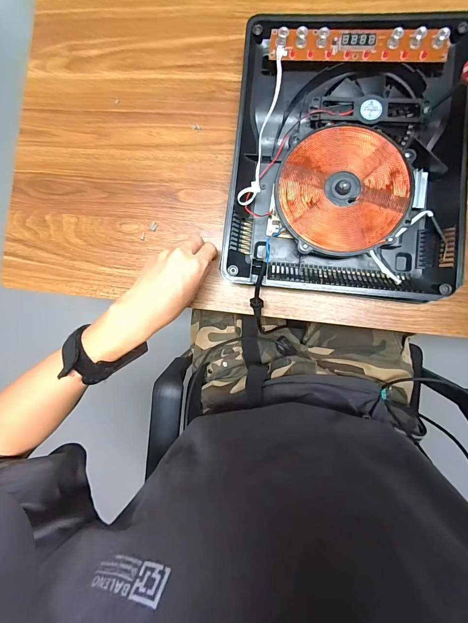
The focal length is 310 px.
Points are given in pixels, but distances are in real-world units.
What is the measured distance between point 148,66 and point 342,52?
0.915 feet

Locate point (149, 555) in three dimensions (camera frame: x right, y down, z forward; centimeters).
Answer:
(-6.0, 16.8, 23.6)

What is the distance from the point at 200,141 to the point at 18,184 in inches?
11.50

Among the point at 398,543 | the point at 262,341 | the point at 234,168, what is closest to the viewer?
the point at 398,543

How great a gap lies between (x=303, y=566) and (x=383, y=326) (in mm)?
289

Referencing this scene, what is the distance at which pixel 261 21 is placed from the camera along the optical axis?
0.371 m

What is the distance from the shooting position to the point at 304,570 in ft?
0.751

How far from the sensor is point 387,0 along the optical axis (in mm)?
417

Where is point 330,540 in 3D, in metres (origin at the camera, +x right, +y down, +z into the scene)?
(0.070, 0.166, 0.252)

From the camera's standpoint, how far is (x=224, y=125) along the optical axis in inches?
17.15

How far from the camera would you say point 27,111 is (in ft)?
1.494

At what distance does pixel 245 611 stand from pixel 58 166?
54.8 centimetres

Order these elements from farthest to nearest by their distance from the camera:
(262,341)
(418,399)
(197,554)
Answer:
(418,399) > (262,341) > (197,554)

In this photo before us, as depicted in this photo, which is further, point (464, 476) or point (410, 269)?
point (464, 476)

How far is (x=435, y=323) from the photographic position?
42.0 cm

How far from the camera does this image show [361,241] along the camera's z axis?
37.2 centimetres

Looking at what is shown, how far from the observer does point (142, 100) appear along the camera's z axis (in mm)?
437

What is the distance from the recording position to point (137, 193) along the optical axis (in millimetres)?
445

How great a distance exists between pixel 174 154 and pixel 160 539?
1.448 ft

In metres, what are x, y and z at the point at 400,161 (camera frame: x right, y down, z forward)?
(0.197, -0.180, 0.365)

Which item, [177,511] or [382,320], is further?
[382,320]

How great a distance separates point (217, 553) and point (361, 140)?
1.413 ft
